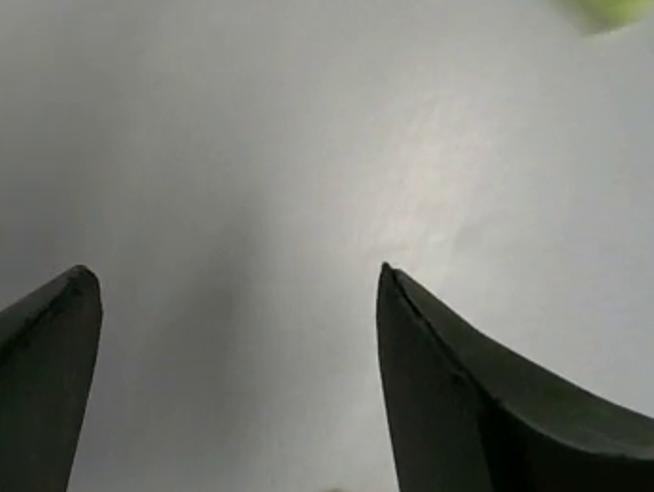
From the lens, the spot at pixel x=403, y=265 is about 26.4 centimetres away.
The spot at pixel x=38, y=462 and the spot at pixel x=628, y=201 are 22.5 centimetres apart.
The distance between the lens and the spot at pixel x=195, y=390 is 25.9 centimetres.
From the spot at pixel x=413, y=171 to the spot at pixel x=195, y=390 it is 10.8 centimetres.
